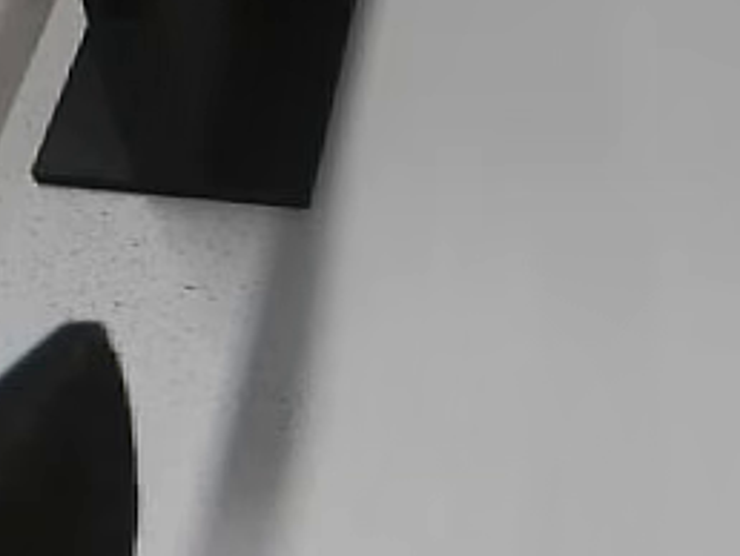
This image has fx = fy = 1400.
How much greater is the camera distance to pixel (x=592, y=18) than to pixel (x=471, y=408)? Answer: Pixel (x=592, y=18) is 0.069 m farther back.
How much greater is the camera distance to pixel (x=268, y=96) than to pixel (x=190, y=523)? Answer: Pixel (x=268, y=96) is 0.064 m farther back.
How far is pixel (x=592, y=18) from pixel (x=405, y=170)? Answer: approx 0.082 m
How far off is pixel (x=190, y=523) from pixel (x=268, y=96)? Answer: Roughly 0.128 m in a straight line.
